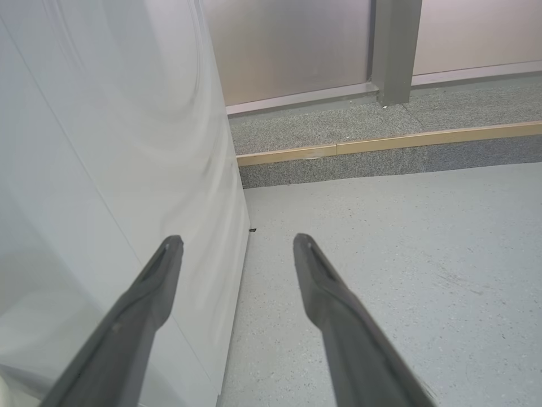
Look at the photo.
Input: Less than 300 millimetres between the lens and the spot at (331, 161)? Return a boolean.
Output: False
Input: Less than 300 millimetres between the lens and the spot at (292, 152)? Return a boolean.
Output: False
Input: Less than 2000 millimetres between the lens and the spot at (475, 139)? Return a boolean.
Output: True
